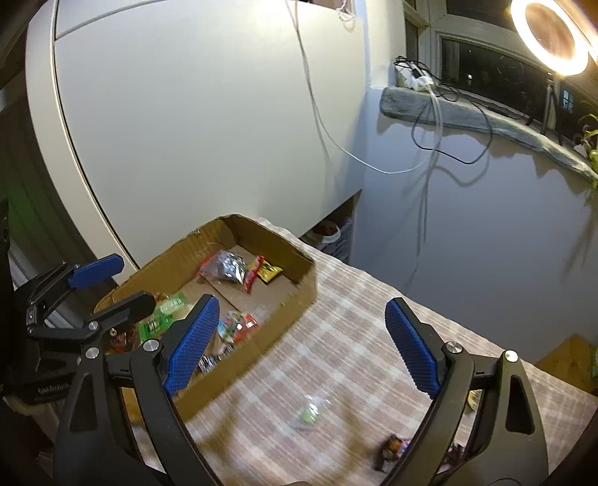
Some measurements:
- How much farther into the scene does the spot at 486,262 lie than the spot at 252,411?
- ~32 centimeters
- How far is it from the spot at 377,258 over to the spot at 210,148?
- ~70 centimeters
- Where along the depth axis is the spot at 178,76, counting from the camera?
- ~21 centimeters
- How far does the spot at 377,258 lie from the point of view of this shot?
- ~82 centimeters
